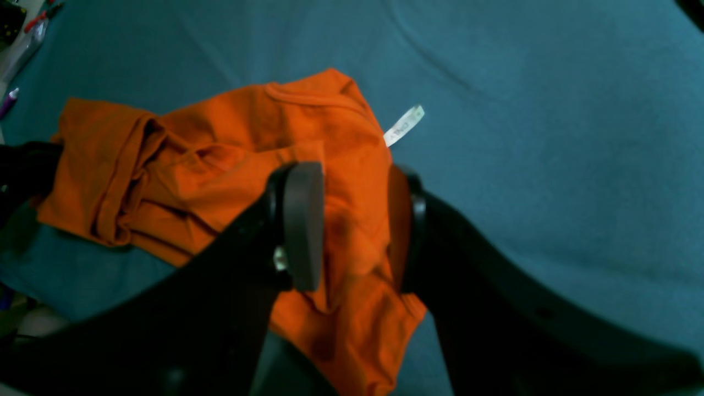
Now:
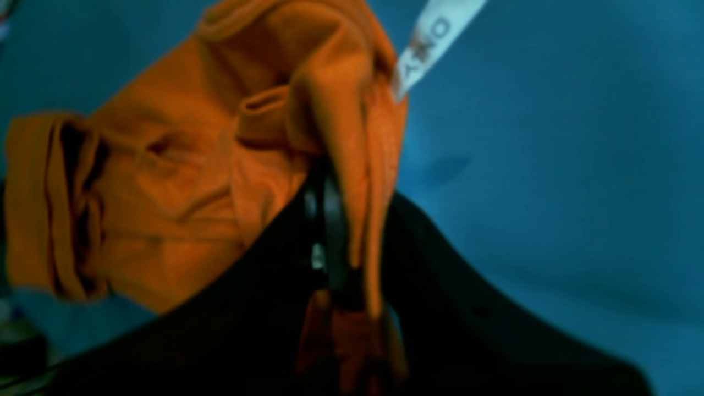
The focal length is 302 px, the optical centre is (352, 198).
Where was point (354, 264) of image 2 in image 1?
moved
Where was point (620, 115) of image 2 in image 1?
[562, 154]
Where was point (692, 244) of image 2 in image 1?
[599, 226]
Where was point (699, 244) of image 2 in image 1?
[603, 227]
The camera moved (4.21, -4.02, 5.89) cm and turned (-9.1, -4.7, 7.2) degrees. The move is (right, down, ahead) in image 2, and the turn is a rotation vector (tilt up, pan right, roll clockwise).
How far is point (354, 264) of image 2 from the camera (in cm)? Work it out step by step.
Same point in image 1: it moved, so can't triangulate
Depth by eye ≈ 9.6 cm
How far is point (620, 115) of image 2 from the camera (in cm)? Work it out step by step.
Same point in image 1: (562, 154)
Lens distortion: small
With the camera's turn undone = (562, 154) rotated by (9.1, 4.7, -7.2) degrees = (601, 68)
Disparity in y = 68 - 115 = -47 px
Pixels from centre = 68 - 198 = -130 px
Depth = (focal length * move down - pixels from centre * move ahead) / disparity = (302 * (-4.02) - (-130) * 5.89) / (-47) = (-1214.04 - (-765.7)) / (-47) = -448.34 / (-47) = 9.5 cm
